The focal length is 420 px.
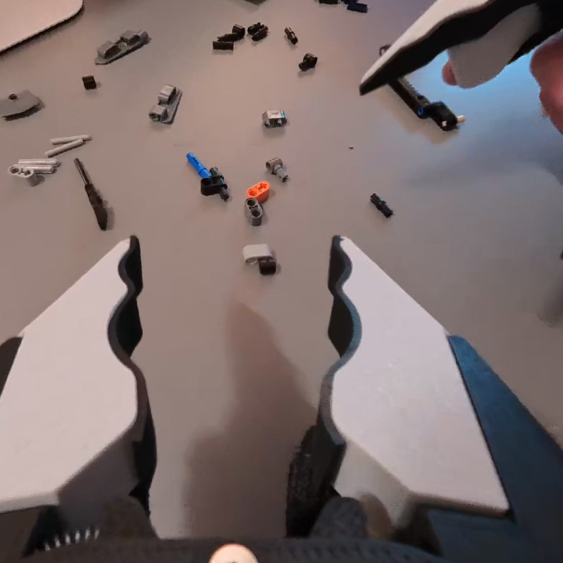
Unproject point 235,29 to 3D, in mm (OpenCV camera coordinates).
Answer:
(-40, -197, 326)

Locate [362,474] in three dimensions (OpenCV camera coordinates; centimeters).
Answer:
(1.2, 3.0, 6.8)

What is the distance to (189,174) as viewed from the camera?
0.254 m

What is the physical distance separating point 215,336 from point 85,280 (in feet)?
0.345

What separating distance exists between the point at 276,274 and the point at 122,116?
0.158 meters

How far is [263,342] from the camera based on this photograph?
205mm

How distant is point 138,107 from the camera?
27.9cm

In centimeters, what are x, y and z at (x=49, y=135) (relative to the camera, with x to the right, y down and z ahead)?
(-15.4, -9.5, 25.6)

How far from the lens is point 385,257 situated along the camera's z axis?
0.787 feet

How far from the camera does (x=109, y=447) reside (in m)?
0.064

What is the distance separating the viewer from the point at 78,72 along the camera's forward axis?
11.42 inches

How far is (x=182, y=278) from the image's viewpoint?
0.217 m

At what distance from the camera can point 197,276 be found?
0.218 m

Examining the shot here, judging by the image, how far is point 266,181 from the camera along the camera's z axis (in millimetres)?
247
